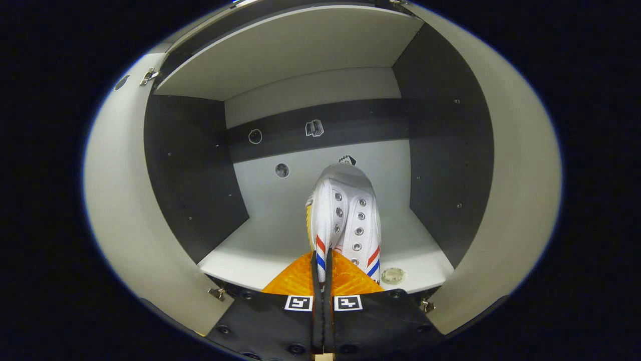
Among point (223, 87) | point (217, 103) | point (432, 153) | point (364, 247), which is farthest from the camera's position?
point (217, 103)

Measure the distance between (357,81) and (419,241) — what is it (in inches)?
16.66

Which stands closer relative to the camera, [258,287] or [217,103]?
[258,287]

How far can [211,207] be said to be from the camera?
316 millimetres

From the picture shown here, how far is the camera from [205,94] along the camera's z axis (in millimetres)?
264

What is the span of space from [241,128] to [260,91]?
129 millimetres

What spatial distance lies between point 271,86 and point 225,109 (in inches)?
6.57

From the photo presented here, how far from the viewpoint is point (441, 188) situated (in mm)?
214

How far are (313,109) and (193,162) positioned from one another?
0.316 m

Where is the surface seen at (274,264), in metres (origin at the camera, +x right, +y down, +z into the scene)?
(-0.084, 0.165, 0.247)

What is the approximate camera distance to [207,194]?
0.310m

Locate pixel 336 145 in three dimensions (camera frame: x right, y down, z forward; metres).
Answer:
(0.037, -0.104, 0.368)

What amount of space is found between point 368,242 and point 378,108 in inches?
13.27

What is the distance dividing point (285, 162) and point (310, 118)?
139 millimetres

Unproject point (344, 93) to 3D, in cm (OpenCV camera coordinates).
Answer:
(5.6, -24.8, 32.3)

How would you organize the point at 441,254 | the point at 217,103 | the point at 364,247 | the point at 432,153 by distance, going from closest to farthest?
the point at 364,247
the point at 441,254
the point at 432,153
the point at 217,103

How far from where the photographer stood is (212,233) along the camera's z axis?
30.2 cm

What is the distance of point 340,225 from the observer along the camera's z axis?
0.144 meters

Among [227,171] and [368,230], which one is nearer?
[368,230]

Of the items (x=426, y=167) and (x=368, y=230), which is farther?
(x=426, y=167)

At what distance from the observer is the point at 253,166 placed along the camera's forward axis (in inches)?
16.25

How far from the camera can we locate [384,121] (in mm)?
332

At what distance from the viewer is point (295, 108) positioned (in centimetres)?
35.1
